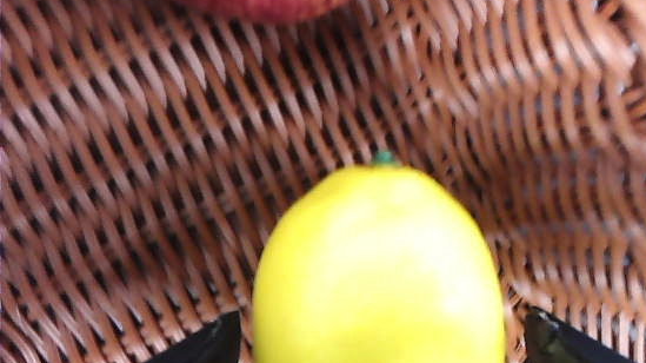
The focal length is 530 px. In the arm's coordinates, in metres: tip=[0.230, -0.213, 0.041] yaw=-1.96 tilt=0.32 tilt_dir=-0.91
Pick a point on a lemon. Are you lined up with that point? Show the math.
Lemon: pixel (380, 332)
Spot straight below the gripper: (385, 326)
Offset right in the picture ~ -0.005 m
Offset up in the picture ~ 0.006 m
Picture right, in the arm's axes = (cos(yaw), sin(yaw)) = (cos(-1.96), sin(-1.96)) = (-0.379, -0.925)
Picture up, in the arm's axes = (-sin(yaw), cos(yaw)) = (0.925, -0.379)
Move = offset right * picture right + offset up * picture up = -0.005 * (-0.379, -0.925) + 0.006 * (0.925, -0.379) = (0.007, 0.002) m
Target = tip + move = (0.230, -0.213) + (0.007, 0.002) = (0.237, -0.211) m
Distance to move = sqrt(0.007**2 + 0.002**2) = 0.007 m
Lined up (within 0.02 m)? 0.007 < 0.02, so yes
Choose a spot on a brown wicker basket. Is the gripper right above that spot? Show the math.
Brown wicker basket: pixel (524, 67)
Spot straight below the gripper: (385, 326)
Offset right in the picture ~ 0.034 m
Offset up in the picture ~ 0.064 m
Picture right, in the arm's axes = (cos(yaw), sin(yaw)) = (cos(-1.96), sin(-1.96)) = (-0.379, -0.925)
Picture up, in the arm's axes = (-sin(yaw), cos(yaw)) = (0.925, -0.379)
Move = offset right * picture right + offset up * picture up = 0.034 * (-0.379, -0.925) + 0.064 * (0.925, -0.379) = (0.046, -0.056) m
Target = tip + move = (0.230, -0.213) + (0.046, -0.056) = (0.276, -0.269) m
Distance to move = sqrt(0.046**2 + (-0.056)**2) = 0.072 m
Lined up (within 0.02 m)? 0.072 >= 0.02, so no
